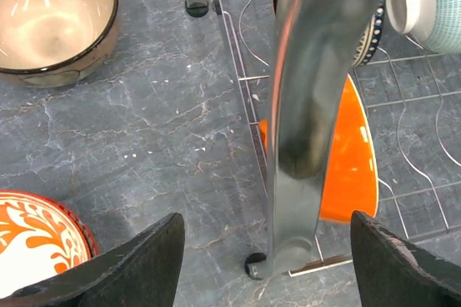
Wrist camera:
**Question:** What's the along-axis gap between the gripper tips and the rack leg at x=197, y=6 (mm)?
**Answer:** 283

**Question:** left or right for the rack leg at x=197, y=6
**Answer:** left

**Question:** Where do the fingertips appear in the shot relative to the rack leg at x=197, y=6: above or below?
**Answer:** below

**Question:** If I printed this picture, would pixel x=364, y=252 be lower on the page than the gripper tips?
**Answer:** yes

